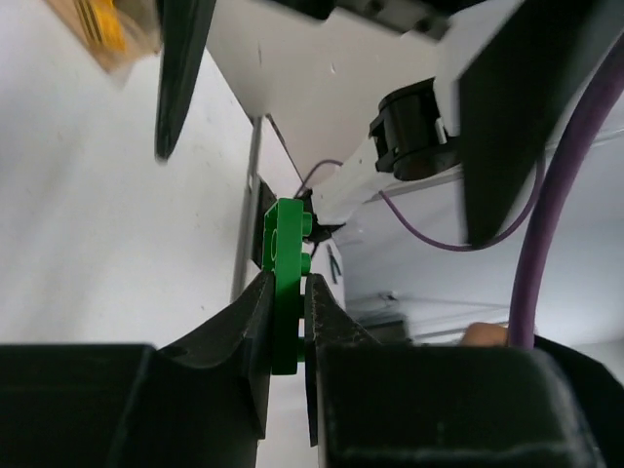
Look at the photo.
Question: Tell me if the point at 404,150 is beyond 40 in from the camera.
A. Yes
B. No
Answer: B

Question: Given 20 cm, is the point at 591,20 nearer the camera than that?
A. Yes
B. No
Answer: A

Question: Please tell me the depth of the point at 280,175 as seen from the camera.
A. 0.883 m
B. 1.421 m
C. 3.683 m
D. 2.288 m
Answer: A

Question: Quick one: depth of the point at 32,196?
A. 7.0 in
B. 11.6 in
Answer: B

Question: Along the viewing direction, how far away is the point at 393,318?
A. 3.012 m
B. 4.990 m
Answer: A

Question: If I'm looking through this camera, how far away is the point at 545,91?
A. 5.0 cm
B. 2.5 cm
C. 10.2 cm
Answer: C

